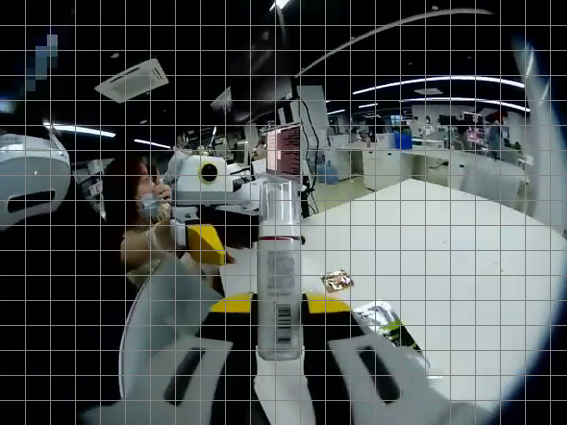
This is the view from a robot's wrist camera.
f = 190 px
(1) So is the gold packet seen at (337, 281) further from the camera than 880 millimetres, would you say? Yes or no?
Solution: no
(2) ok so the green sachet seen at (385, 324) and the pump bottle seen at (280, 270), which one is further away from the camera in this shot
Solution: the green sachet
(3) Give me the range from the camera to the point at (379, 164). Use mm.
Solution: approx. 2539 millimetres
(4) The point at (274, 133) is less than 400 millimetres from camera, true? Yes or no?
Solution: no
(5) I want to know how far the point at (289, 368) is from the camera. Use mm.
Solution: approx. 219 millimetres
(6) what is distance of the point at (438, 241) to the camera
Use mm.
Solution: approx. 395 millimetres
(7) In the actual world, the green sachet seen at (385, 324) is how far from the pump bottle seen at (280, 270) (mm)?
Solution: approx. 283 millimetres
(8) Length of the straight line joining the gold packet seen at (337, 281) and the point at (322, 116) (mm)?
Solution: approx. 4703 millimetres
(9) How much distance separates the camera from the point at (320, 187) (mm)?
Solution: approx. 3593 millimetres
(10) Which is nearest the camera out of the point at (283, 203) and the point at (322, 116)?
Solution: the point at (283, 203)
